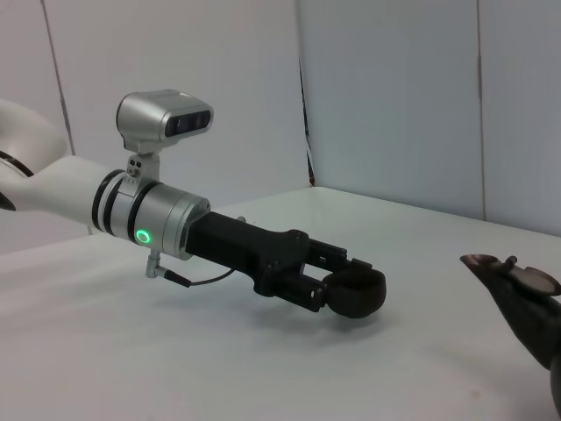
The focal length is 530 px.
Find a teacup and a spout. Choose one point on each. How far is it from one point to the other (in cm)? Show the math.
Teacup: at (355, 293), depth ≈ 40.8 cm
Spout: at (517, 293), depth ≈ 29.4 cm
Offset in the image plane ≈ 7.6 cm
Depth offset = 40.8 - 29.4 = 11.4 cm
Straight-line distance = √(offset in the image plane² + depth offset²) = √(7.6² + 11.4²) = 13.7 cm
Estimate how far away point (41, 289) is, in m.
0.599
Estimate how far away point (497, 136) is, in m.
0.639
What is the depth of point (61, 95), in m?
0.758
